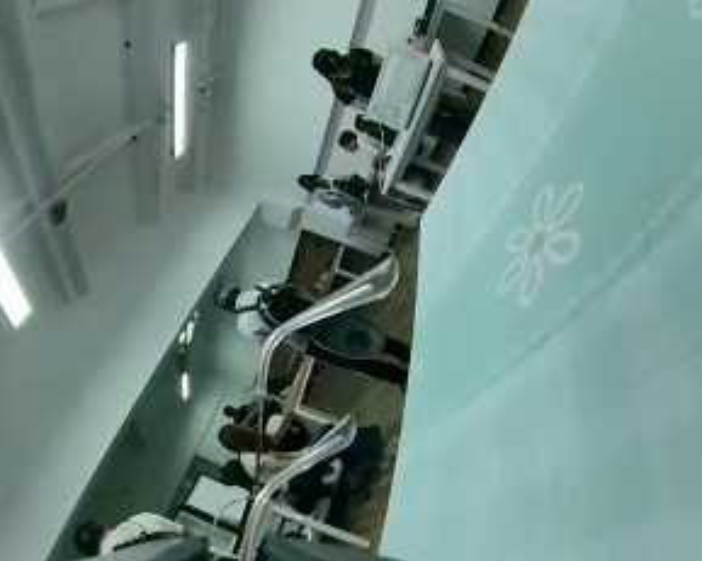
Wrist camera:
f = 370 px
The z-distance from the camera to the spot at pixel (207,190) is 5.38 m.
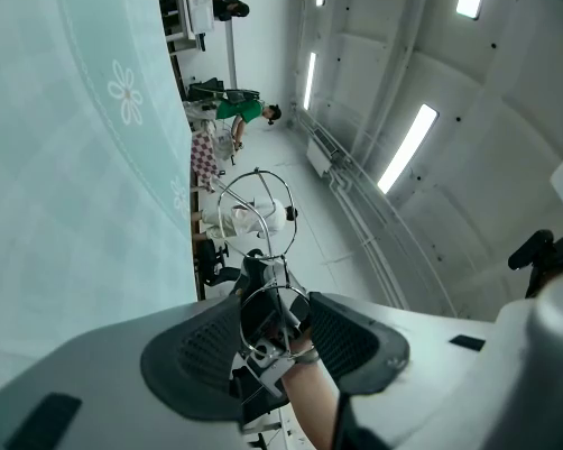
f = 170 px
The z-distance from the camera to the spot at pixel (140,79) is 0.27 m.
